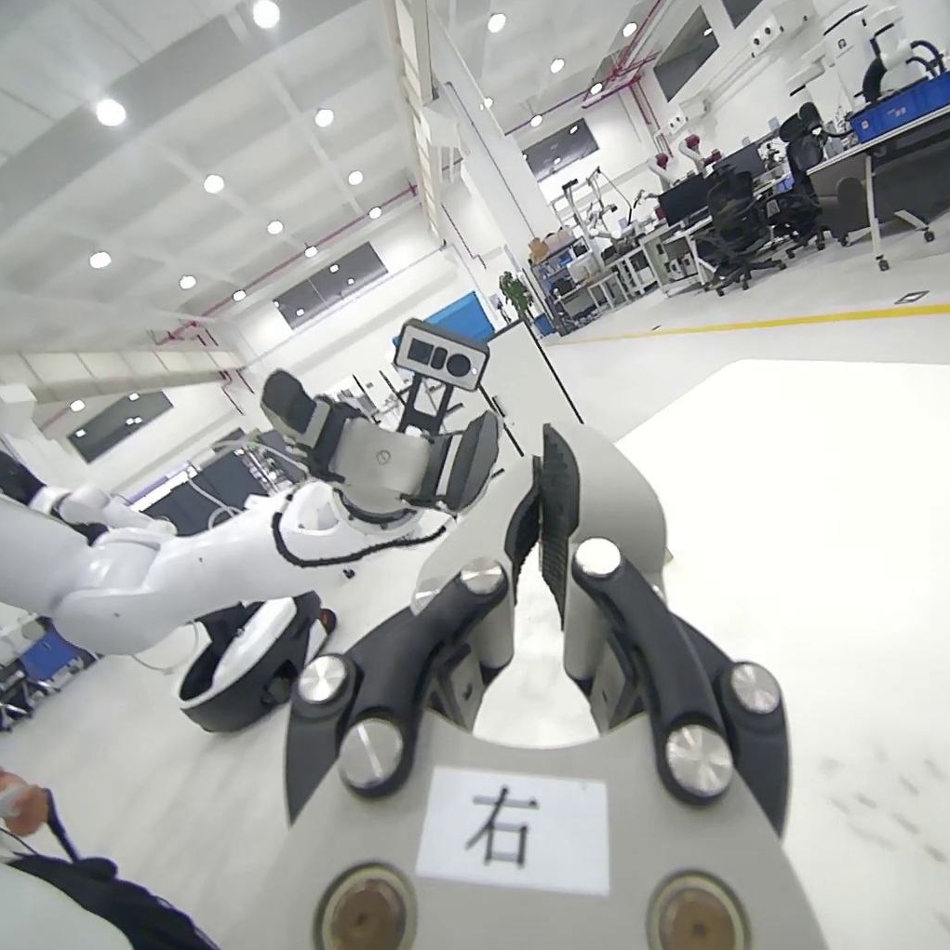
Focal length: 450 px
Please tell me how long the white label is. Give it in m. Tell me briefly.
around 0.021m
